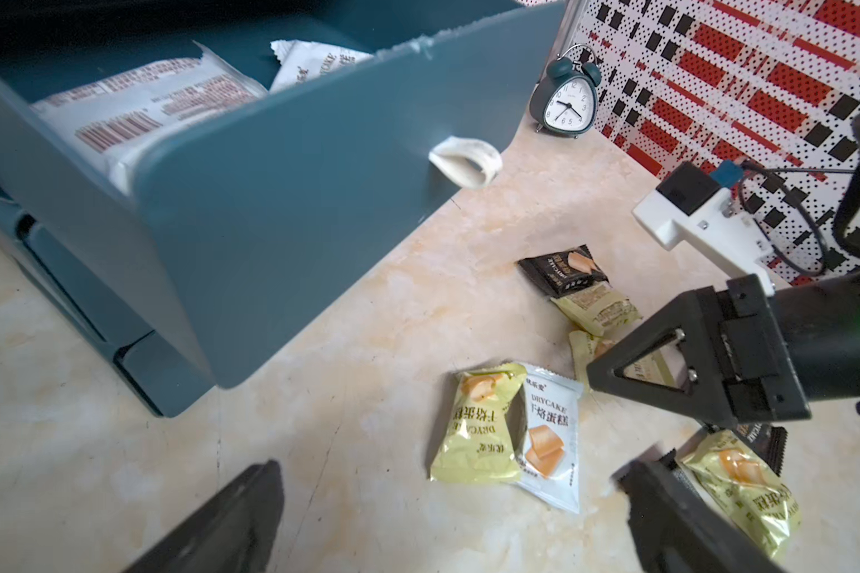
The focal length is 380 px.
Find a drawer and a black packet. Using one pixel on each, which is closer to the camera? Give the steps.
Drawer: pixel (276, 198), depth ≈ 7.6 cm
Black packet: pixel (559, 279), depth ≈ 35.3 cm
Comparison: 7.6 < 35.3
Closer: drawer
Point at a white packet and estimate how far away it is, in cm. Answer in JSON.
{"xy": [547, 458], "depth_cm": 26.2}
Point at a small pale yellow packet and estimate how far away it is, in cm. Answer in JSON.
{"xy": [477, 458], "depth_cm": 24.0}
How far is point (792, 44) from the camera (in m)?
0.464
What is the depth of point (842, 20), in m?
0.425
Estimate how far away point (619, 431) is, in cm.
28.8
